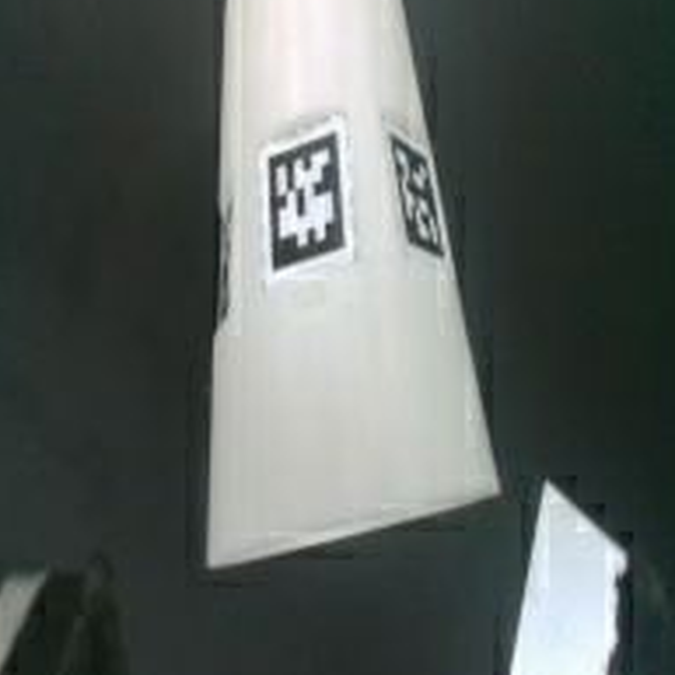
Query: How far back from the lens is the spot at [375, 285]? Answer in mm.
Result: Maybe 145 millimetres.
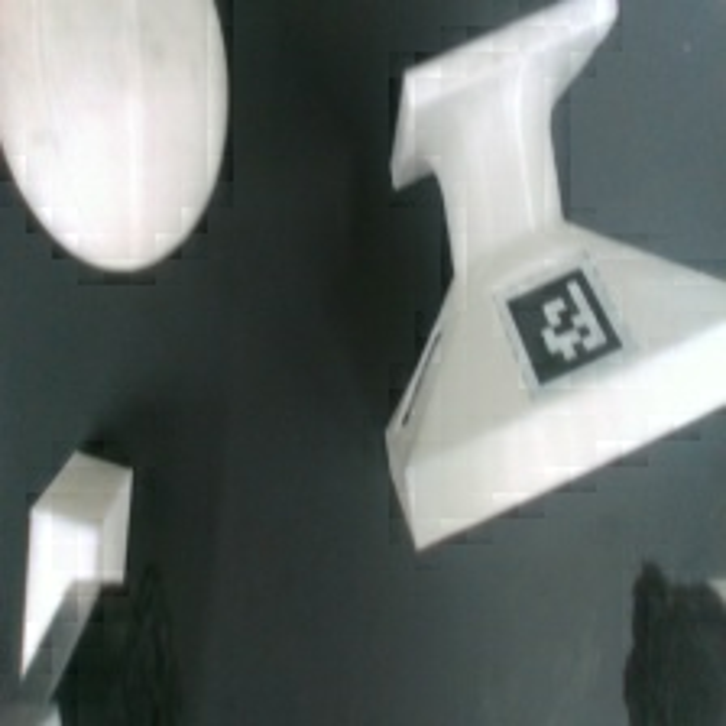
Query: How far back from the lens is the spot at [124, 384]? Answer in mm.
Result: Maybe 187 millimetres.
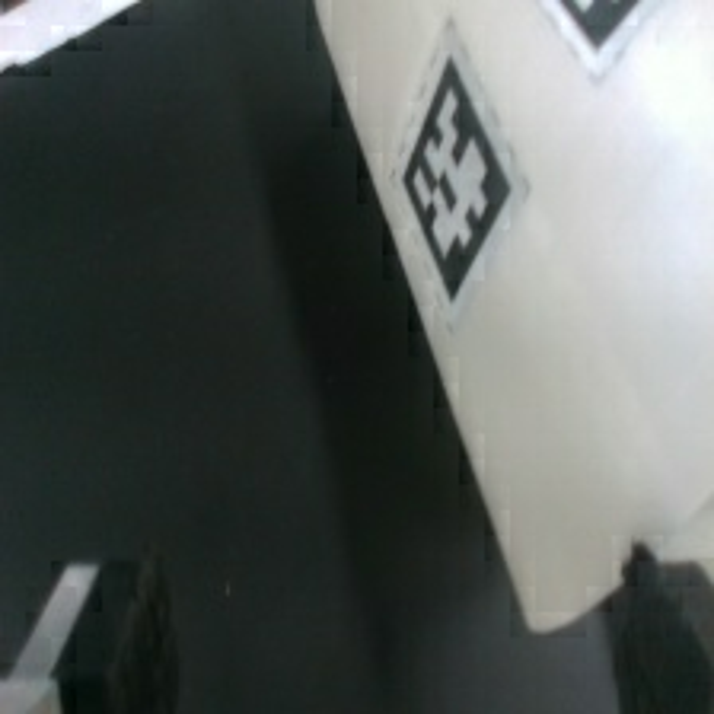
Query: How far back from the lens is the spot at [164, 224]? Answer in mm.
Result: Maybe 161 millimetres.
